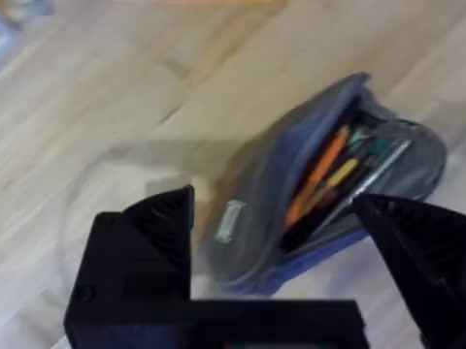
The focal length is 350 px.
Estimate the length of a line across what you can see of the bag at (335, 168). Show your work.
Real size ≈ 22.5 cm
Endpoints: (205, 252), (409, 121)
Apparent size = √((409 − 205)² + (252 − 121)²) = 242 px
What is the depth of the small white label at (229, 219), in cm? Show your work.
Real size ≈ 4.0 cm
Endpoints: (221, 242), (237, 201)
Apparent size = √((237 − 221)² + (242 − 201)²) = 44 px
Depth = focal length × real size / apparent size = 350 × 4.0 / 44 = 31.8 cm
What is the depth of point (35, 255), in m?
0.34
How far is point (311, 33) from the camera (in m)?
0.37
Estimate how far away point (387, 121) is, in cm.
33.5
